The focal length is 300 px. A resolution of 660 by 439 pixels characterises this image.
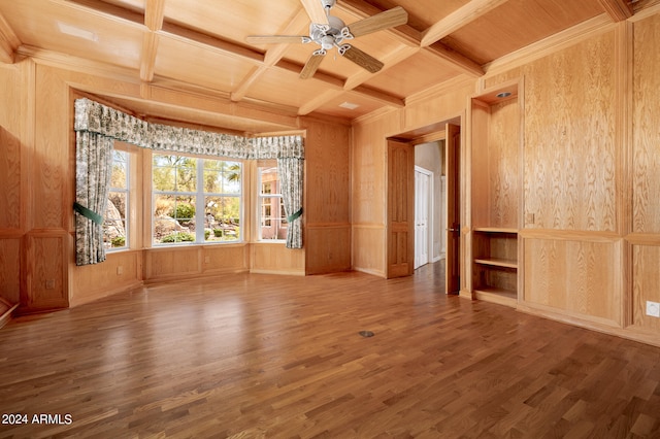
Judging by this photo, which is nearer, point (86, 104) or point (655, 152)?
point (655, 152)

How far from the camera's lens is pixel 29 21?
295cm

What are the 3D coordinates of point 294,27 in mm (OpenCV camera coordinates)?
(-353, -1908, 2996)

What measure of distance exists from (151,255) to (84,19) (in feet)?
10.8

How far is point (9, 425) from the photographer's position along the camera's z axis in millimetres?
1609

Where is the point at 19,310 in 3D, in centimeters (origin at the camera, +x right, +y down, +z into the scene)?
(-349, 103, 339)

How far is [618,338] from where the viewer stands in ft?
9.05

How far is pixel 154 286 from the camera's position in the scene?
184 inches

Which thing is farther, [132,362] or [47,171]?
[47,171]

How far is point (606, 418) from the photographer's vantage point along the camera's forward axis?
1.67 metres

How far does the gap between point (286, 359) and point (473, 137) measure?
3553mm

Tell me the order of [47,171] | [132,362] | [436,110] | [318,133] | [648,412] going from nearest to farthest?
1. [648,412]
2. [132,362]
3. [47,171]
4. [436,110]
5. [318,133]

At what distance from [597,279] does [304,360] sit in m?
2.94

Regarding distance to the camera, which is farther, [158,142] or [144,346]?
[158,142]

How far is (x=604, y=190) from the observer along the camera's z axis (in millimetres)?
2910

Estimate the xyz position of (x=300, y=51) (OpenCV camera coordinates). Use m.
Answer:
(-0.34, -1.95, 3.50)

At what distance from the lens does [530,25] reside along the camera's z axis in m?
3.03

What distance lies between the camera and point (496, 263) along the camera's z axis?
3811mm

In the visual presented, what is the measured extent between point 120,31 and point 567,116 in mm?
4734

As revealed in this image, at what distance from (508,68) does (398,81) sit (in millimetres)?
1359

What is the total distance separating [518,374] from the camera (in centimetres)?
213

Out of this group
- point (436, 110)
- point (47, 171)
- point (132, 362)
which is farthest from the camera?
point (436, 110)

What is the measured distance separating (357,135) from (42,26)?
458cm
